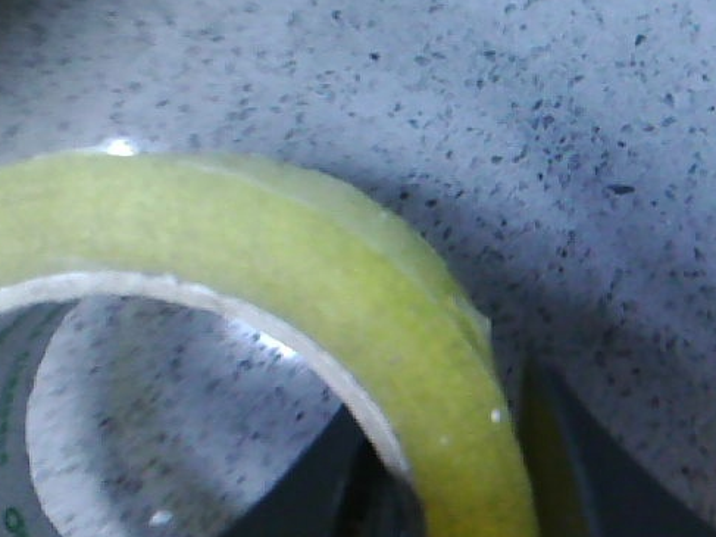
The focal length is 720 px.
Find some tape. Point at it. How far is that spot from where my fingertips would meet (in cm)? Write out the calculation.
Where the fingertips would meet: at (462, 427), depth ≈ 11.7 cm
Tape: at (274, 246), depth ≈ 8.8 cm
Forward = object depth − fingertip depth = 8.8 − 11.7 = -2.9 cm
Right of the fingertips ≈ -2.4 cm
Down from the fingertips ≈ -3.0 cm
Straight-line distance = √(forward² + right² + down²) = √((-2.9)² + (-2.4)² + (-3.0)²) = 4.8 cm
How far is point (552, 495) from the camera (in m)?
0.09
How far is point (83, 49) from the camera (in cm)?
17.9
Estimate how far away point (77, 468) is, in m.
0.18
